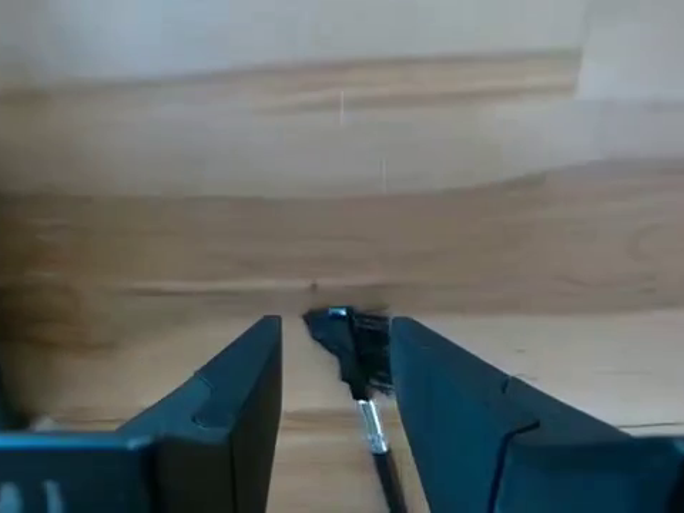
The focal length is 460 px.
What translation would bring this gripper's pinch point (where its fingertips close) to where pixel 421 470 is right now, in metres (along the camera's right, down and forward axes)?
(0.015, 0.021, -0.021)

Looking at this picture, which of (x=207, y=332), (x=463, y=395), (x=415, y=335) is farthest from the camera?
(x=207, y=332)

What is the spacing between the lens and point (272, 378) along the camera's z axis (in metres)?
0.09

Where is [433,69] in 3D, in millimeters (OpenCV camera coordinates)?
(21, -44, 111)

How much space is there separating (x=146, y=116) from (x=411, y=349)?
0.280ft

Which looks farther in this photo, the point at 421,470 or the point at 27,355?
the point at 27,355

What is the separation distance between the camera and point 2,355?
0.463 feet

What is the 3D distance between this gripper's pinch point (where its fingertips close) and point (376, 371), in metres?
0.03

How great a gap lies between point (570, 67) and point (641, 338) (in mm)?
82

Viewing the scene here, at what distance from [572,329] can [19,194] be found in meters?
0.16

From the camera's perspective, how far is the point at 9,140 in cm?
11.4

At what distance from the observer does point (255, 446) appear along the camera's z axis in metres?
0.07

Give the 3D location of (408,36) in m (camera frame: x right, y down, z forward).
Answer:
(0.015, -0.051, 0.108)

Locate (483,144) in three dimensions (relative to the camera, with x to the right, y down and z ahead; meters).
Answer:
(0.035, -0.028, 0.118)

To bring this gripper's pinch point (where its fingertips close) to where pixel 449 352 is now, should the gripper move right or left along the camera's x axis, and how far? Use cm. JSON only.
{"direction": "right", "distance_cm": 1.9}

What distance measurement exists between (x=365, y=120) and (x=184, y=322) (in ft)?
0.26

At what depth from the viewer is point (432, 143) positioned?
0.386 feet

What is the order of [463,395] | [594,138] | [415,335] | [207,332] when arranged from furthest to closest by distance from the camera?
[207,332]
[594,138]
[415,335]
[463,395]

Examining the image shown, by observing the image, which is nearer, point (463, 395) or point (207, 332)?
point (463, 395)

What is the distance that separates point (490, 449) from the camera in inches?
2.55

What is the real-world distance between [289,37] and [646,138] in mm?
90

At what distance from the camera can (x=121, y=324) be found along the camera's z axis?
13.7 centimetres

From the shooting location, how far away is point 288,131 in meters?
0.12

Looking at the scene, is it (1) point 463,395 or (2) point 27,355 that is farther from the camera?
(2) point 27,355

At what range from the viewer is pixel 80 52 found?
106 mm

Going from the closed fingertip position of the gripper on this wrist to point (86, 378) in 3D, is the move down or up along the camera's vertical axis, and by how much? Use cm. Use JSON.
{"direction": "down", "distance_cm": 2.0}
